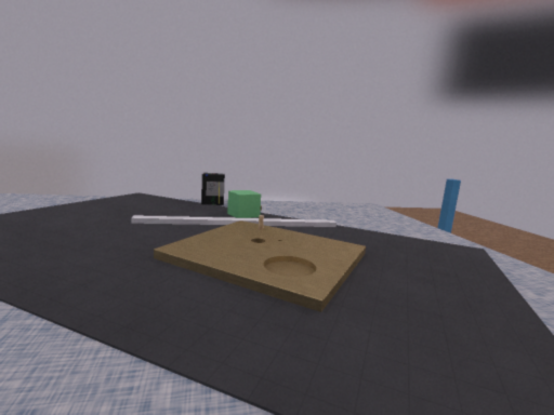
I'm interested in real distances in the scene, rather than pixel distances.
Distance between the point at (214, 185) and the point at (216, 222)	12.9 cm
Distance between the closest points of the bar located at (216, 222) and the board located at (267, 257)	0.7 cm
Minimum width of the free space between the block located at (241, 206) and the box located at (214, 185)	5.8 cm
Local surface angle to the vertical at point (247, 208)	0 degrees
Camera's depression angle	12 degrees
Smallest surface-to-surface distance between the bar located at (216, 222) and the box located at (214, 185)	11.3 cm
